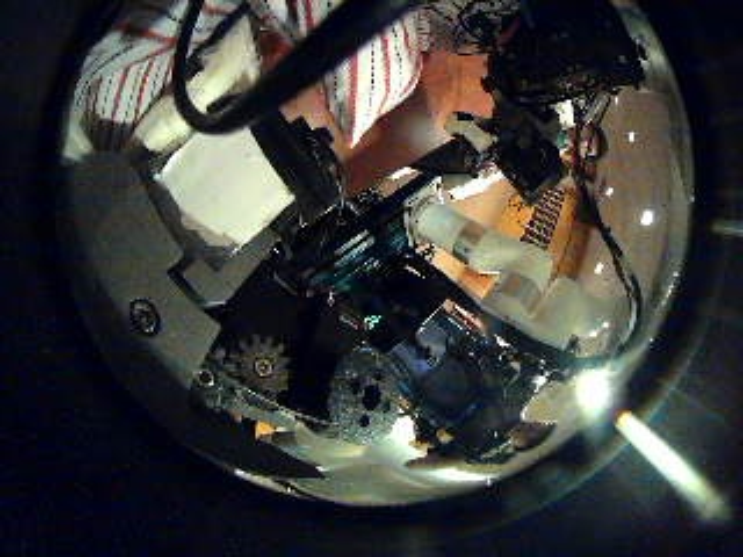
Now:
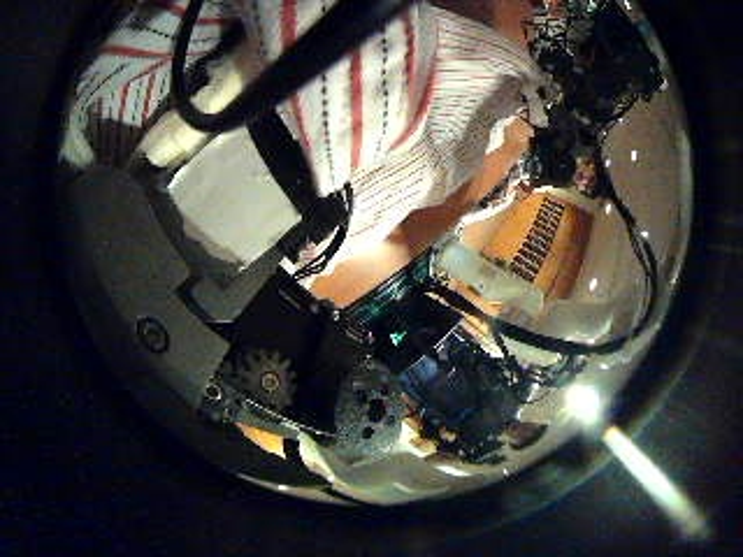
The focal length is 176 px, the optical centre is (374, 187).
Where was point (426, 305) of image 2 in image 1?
[408, 282]
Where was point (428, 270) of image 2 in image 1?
[404, 237]
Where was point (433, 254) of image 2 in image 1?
[406, 213]
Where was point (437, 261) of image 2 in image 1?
[413, 223]
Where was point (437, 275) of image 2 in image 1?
[418, 246]
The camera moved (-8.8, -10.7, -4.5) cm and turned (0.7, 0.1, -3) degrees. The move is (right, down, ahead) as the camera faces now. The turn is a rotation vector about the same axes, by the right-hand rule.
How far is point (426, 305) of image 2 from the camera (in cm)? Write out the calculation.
In image 1: (408, 282)
Lens distortion: too large to triangulate
Estimated depth: about 49.3 cm
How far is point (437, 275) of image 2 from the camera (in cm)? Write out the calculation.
In image 1: (418, 246)
Lens distortion: too large to triangulate
Estimated depth: about 52.4 cm
